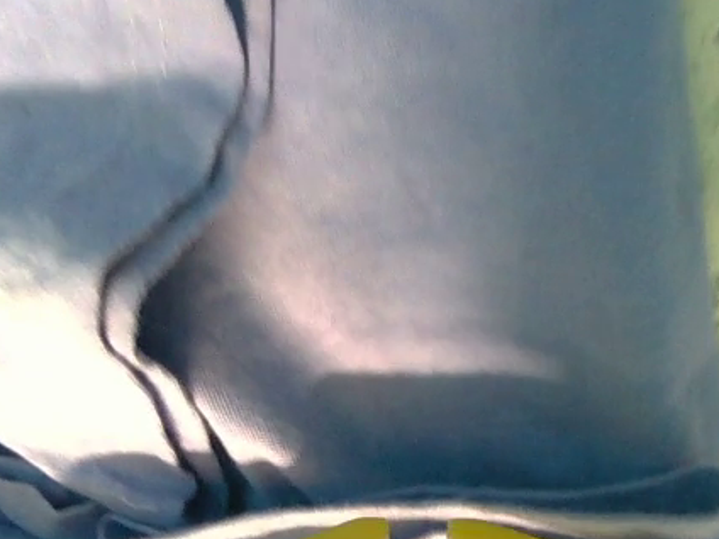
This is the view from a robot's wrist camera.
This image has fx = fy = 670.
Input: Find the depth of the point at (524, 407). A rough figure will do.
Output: 11 cm
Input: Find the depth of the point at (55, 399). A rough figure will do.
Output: 13 cm
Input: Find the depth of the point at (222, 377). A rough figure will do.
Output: 12 cm
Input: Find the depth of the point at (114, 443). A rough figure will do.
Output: 13 cm
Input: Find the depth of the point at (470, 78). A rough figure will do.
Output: 9 cm
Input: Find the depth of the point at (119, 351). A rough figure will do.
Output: 11 cm
